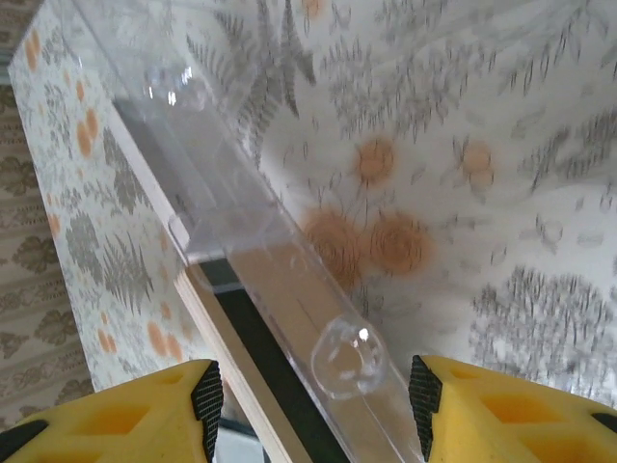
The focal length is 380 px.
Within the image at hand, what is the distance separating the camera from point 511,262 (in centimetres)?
14.0

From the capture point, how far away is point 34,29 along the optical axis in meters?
0.457

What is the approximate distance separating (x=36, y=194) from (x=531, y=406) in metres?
0.814

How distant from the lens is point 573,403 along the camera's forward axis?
0.065 m

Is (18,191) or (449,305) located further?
(18,191)

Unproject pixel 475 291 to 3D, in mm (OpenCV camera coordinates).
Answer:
(67, 25, 152)

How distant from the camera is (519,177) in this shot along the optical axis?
0.132m

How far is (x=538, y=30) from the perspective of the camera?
4.66 inches

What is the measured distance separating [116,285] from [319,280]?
389 millimetres

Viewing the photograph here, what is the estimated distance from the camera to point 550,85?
0.392 feet

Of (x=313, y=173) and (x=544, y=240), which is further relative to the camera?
(x=313, y=173)

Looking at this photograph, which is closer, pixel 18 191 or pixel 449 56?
pixel 449 56

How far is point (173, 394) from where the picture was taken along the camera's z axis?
72 millimetres

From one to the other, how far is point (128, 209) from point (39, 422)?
0.350 metres

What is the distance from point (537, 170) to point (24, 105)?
0.705m

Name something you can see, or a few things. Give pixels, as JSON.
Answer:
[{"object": "clear box", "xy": [232, 222]}]

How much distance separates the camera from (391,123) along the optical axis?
161 mm

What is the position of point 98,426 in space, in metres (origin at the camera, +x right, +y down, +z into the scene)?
(-0.038, 0.035, 0.067)
